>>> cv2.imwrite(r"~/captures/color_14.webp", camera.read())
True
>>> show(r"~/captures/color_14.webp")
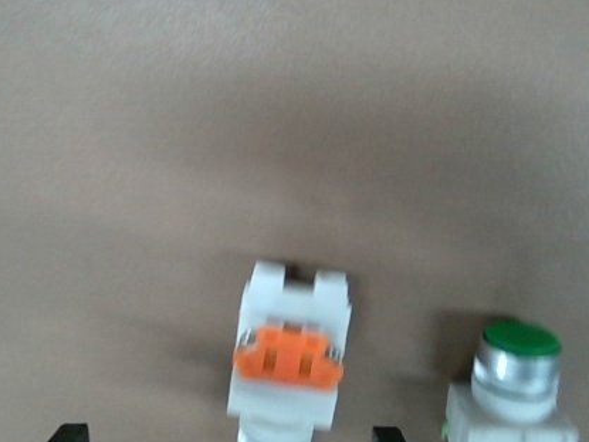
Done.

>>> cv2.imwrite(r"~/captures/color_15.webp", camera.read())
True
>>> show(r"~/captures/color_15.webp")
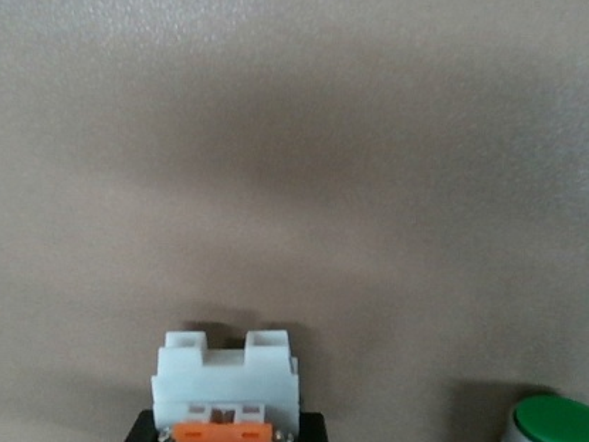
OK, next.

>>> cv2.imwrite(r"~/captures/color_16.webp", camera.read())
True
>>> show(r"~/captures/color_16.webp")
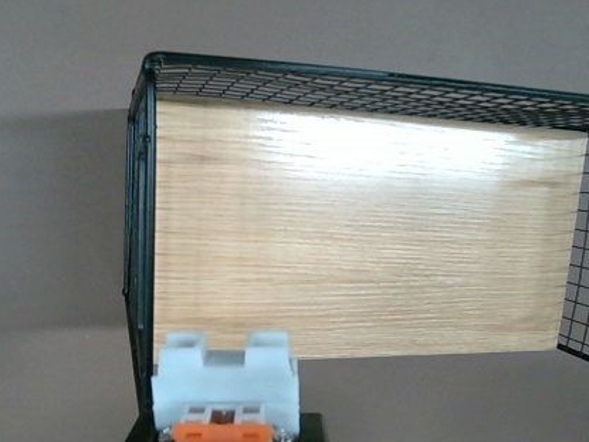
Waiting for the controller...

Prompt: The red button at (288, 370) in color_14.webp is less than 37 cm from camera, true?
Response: yes

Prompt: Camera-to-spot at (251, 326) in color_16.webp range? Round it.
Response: 33 cm, roughly.

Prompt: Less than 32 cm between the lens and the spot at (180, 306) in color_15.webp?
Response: yes

